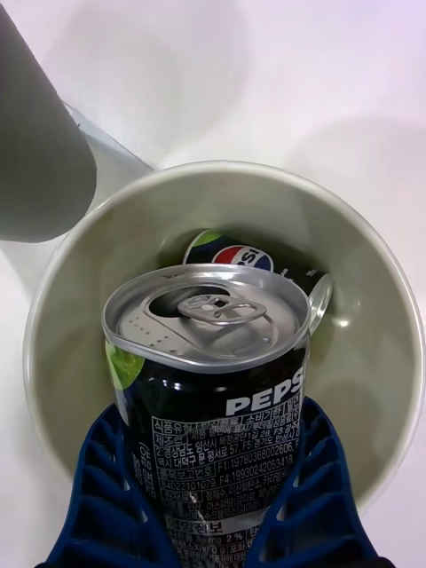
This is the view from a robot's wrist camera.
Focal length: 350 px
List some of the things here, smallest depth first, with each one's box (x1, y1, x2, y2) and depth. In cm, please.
- beige trash bin: [24, 162, 423, 508]; 23.3 cm
- gray cylinder: [0, 5, 96, 242]; 29.3 cm

